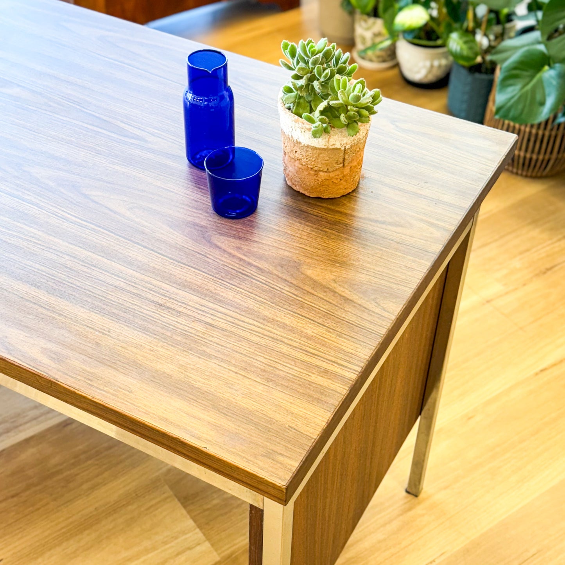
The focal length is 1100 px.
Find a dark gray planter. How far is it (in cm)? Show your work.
Position in the image: (468, 93)
Opposite edges: (465, 67), (472, 121)
Apparent span = √((472 - 465)² + (121 - 67)²) = 54 px
Physical span ≈ 14.4 cm
Distance = focal length × physical span / apparent span = 1100 × 14.4 / 54 = 293.3 cm
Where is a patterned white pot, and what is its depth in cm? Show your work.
Position in the image: (369, 38)
Opposite edges: (359, 12), (381, 68)
Apparent span = √((381 - 359)² + (68 - 12)²) = 60 px
Physical span ≈ 18.2 cm
Distance = focal length × physical span / apparent span = 1100 × 18.2 / 60 = 333.7 cm
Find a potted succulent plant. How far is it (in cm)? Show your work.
Position in the image: (323, 119)
Opposite edges: (319, 40), (327, 198)
Apparent span = √((327 - 319)² + (198 - 40)²) = 158 px
Physical span ≈ 20.4 cm
Distance = focal length × physical span / apparent span = 1100 × 20.4 / 158 = 142.0 cm
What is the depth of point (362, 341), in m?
1.318
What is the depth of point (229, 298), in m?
1.366
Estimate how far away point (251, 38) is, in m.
3.516
